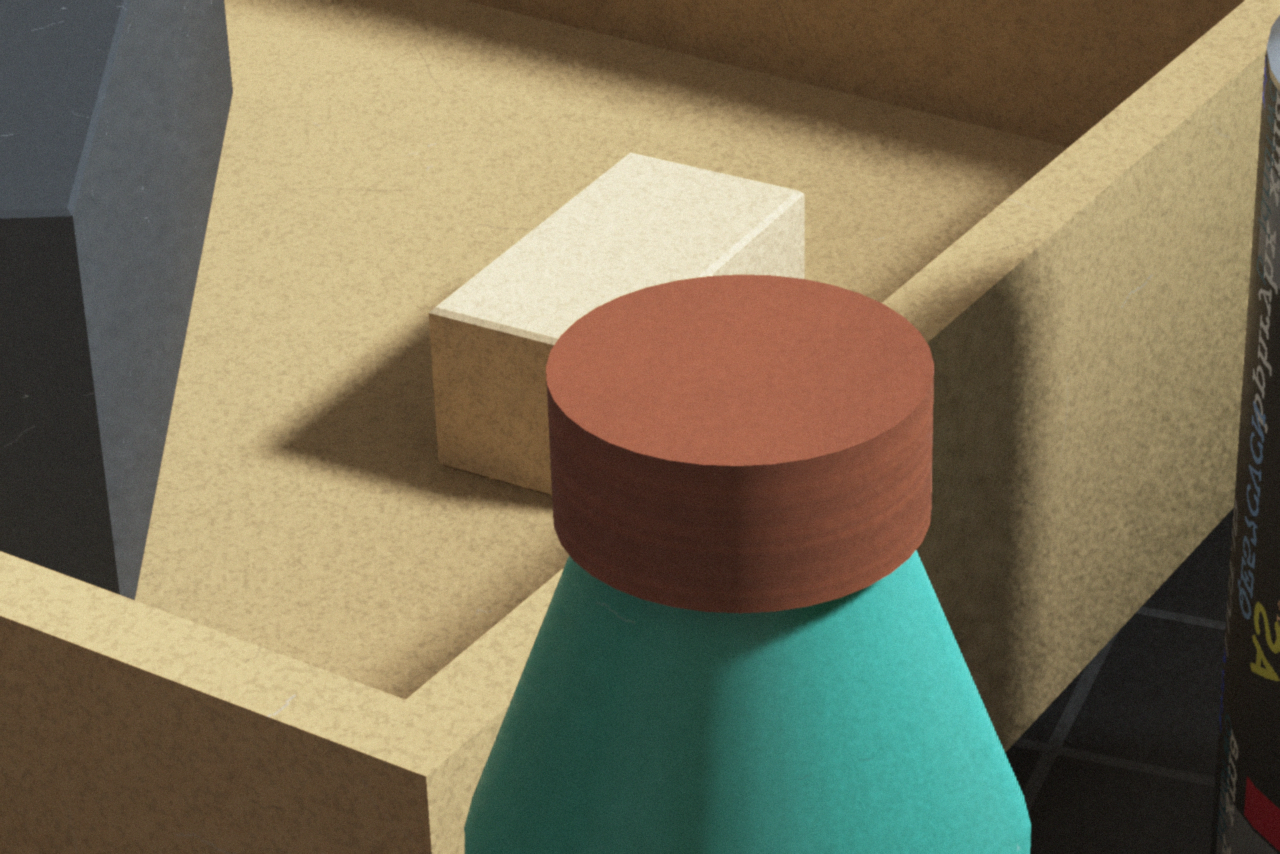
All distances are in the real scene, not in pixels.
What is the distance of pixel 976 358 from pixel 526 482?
4.50 inches

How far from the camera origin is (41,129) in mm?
479

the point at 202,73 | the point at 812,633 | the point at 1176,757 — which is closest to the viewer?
the point at 812,633

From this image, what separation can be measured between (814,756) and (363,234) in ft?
1.128

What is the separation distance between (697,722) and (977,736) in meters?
0.027

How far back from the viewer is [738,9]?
25.60 inches

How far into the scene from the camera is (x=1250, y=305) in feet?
1.298

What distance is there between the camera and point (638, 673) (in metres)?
0.269

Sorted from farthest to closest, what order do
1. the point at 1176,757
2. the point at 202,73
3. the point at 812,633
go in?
the point at 202,73
the point at 1176,757
the point at 812,633

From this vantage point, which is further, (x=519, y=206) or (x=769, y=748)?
(x=519, y=206)

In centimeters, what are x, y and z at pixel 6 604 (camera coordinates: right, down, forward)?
(-6.8, 1.9, 37.2)

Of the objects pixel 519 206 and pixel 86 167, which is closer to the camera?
pixel 86 167

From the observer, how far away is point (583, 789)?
0.273 metres

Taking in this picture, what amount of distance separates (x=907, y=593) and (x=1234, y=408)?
0.248 metres

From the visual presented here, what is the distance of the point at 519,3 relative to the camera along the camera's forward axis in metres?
0.680

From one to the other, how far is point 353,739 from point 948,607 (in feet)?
0.378

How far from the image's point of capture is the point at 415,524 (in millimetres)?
519

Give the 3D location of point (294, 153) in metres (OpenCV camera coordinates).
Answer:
(-0.063, -0.050, 0.630)

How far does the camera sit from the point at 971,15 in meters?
0.622

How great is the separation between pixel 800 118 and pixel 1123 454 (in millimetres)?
173

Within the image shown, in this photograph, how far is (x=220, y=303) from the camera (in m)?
0.581

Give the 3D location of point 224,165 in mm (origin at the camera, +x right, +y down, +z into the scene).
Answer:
(-75, -47, 626)
